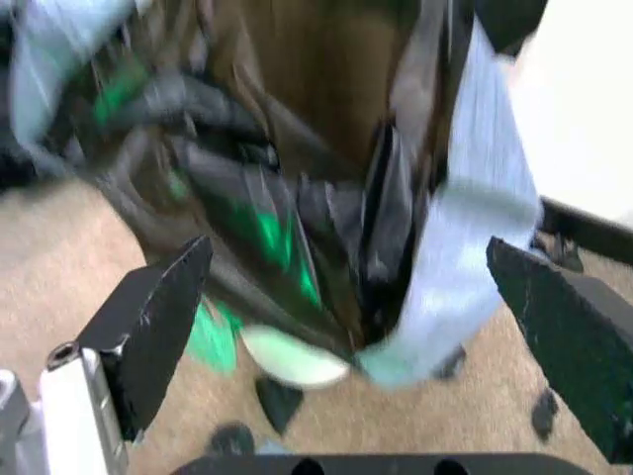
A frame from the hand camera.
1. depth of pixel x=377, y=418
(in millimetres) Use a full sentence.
In this image, the depth of pixel x=377, y=418 is roughly 403mm.
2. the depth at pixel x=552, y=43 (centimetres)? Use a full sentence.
Along the camera's viewing axis, pixel x=552, y=43 is 43.0cm out.
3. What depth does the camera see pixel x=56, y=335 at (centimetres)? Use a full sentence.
Pixel x=56, y=335 has a depth from the camera of 43.7cm.
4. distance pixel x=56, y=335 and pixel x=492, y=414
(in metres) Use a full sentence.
Pixel x=56, y=335 and pixel x=492, y=414 are 0.587m apart.
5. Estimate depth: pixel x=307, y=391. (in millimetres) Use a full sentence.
In this image, the depth of pixel x=307, y=391 is roughly 413mm.
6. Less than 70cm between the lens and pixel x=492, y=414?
yep
